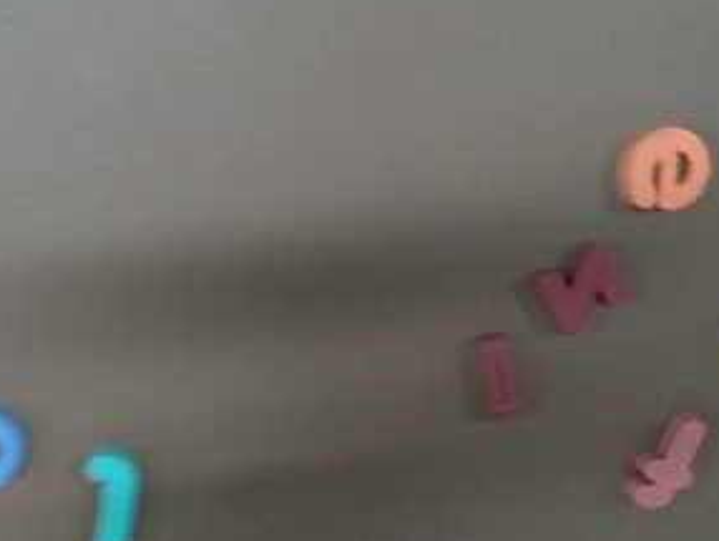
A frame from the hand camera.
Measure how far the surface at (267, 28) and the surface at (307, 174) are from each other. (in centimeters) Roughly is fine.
4 centimeters
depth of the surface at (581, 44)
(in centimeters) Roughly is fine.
31 centimeters
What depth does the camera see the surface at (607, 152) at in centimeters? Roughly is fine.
32 centimeters
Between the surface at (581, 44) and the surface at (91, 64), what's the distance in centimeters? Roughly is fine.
15 centimeters
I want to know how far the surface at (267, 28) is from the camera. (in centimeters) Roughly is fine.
29 centimeters
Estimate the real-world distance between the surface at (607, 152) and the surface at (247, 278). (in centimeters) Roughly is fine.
12 centimeters
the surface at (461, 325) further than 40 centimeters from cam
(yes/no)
no
